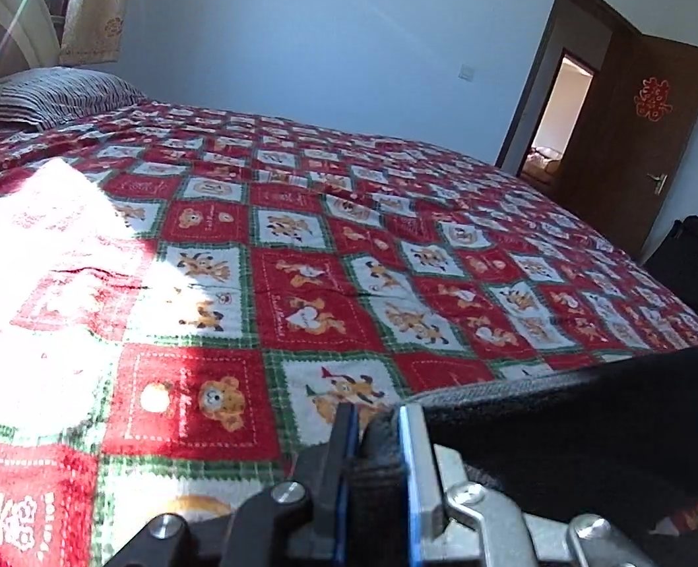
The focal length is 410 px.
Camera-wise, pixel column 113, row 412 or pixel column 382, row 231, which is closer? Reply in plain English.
Pixel column 113, row 412 is in front.
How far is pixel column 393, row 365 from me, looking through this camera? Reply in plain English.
Depth: 11.5 in.
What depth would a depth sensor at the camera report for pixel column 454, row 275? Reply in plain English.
Maybe 20.0 in.
